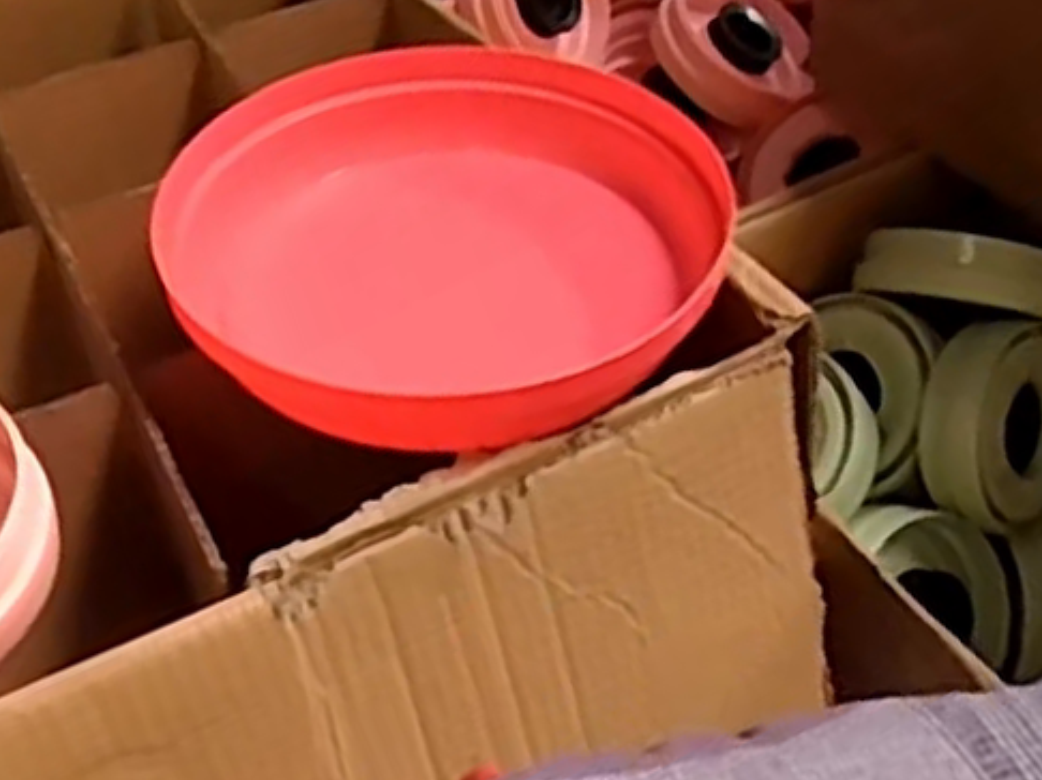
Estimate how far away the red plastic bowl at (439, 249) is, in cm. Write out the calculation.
Endpoints: (146, 230), (732, 230)
Real size ~ 24.6 cm
Size in the image = 732 - 146 = 586 px
Focal length ~ 1350 px
Depth = focal length * real size / size in the image = 1350 * 24.6 / 586 = 56.7 cm
